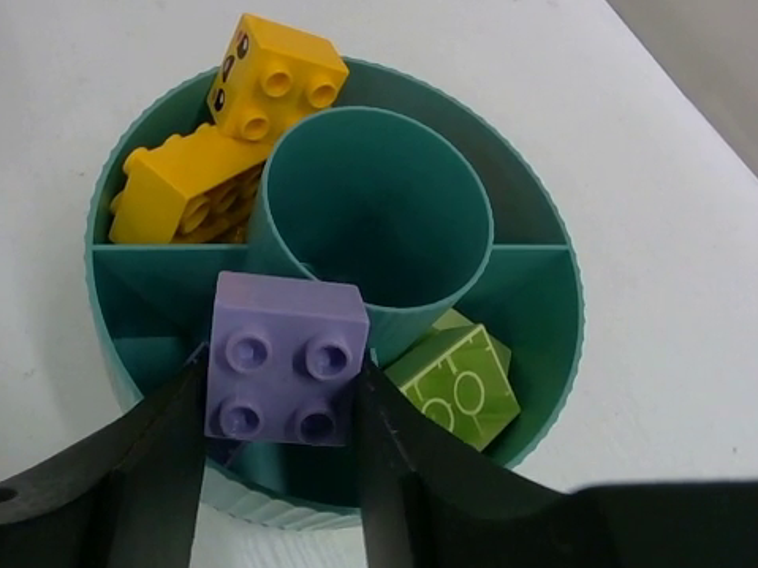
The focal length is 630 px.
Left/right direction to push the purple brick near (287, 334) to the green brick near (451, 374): right.
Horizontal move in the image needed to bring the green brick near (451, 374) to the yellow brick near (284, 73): left.
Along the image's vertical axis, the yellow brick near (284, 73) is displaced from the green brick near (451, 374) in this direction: up.
